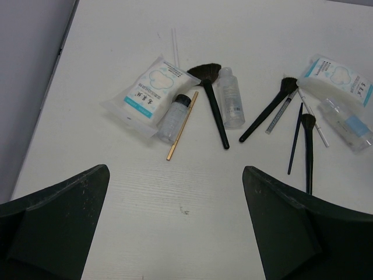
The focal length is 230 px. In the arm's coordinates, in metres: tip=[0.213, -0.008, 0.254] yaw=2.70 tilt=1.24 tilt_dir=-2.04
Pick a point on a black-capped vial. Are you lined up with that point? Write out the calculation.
Black-capped vial: at (173, 119)
Where the gripper would land, going straight down: (169, 205)
Gap right in the picture ≈ 0.004 m
Gap up in the picture ≈ 0.142 m
Picture right, in the arm's axes = (cos(yaw), sin(yaw)) = (cos(2.70), sin(2.70)) = (-0.904, 0.427)
Picture up, in the arm's axes = (-sin(yaw), cos(yaw)) = (-0.427, -0.904)
Move = gap right * picture right + gap up * picture up = 0.004 * (-0.904, 0.427) + 0.142 * (-0.427, -0.904) = (-0.064, -0.127) m
Goal = tip + move = (0.213, -0.008) + (-0.064, -0.127) = (0.149, -0.135) m
Length of the move = sqrt((-0.064)^2 + (-0.127)^2) = 0.142 m
Lined up (within 0.02 m)? 0.142 >= 0.02, so no
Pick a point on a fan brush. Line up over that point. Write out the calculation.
Fan brush: at (212, 105)
Where the gripper would land, going straight down: (169, 205)
Gap right in the picture ≈ 0.078 m
Gap up in the picture ≈ 0.184 m
Picture right, in the arm's axes = (cos(yaw), sin(yaw)) = (cos(2.70), sin(2.70)) = (-0.904, 0.427)
Picture up, in the arm's axes = (-sin(yaw), cos(yaw)) = (-0.427, -0.904)
Move = gap right * picture right + gap up * picture up = 0.078 * (-0.904, 0.427) + 0.184 * (-0.427, -0.904) = (-0.149, -0.133) m
Goal = tip + move = (0.213, -0.008) + (-0.149, -0.133) = (0.064, -0.141) m
Length of the move = sqrt((-0.149)^2 + (-0.133)^2) = 0.200 m
Lined up already (within 0.02 m)? 0.200 >= 0.02, so no
